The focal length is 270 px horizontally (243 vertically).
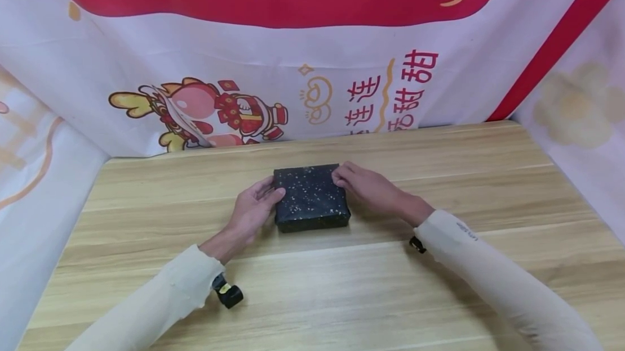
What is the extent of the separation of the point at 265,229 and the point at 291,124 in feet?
0.867

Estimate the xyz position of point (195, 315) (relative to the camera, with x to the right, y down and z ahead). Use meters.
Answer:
(-0.186, 0.247, 0.444)

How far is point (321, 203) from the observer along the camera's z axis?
0.476 metres

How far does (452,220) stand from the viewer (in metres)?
0.383

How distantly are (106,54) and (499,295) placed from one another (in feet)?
2.275

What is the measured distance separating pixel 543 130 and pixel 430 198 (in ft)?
1.096

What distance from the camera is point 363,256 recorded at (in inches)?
19.06

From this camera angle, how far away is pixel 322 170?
0.520 m

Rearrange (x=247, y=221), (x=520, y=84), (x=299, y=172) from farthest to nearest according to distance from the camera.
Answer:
(x=520, y=84) > (x=299, y=172) > (x=247, y=221)

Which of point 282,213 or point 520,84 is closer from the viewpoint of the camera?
point 282,213

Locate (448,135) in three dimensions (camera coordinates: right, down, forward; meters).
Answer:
(0.334, -0.109, 0.652)

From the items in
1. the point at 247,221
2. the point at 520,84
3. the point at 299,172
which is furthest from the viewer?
the point at 520,84

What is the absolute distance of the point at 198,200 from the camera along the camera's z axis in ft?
1.871

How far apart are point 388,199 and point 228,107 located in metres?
0.394

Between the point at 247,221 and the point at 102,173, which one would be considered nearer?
the point at 247,221

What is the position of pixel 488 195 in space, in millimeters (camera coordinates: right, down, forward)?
(359, 46, 542)

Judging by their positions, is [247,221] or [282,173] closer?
[247,221]

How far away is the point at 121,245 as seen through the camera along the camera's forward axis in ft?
1.731

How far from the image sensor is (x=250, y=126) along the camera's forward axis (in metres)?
0.639

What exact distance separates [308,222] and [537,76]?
589 millimetres

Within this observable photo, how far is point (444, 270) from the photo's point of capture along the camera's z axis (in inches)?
18.18

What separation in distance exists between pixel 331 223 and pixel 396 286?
0.518ft

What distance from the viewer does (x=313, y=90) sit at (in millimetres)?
519
